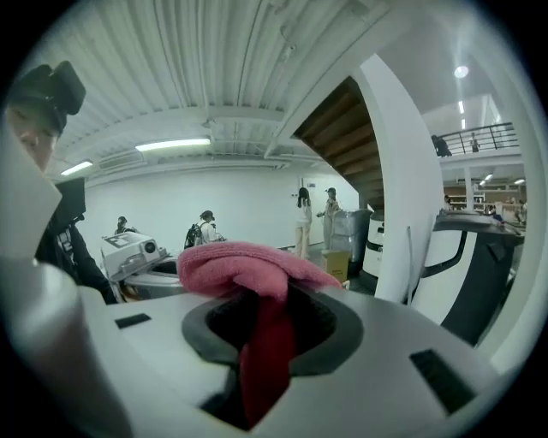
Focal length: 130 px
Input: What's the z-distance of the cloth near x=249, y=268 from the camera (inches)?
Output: 3.5
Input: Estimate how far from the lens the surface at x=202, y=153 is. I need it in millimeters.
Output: 2695
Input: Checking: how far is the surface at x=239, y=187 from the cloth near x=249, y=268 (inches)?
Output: 125.7
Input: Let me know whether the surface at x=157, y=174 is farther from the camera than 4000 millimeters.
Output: no
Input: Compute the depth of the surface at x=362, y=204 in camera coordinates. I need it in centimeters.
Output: 268.4
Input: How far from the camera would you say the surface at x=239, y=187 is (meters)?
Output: 3.102
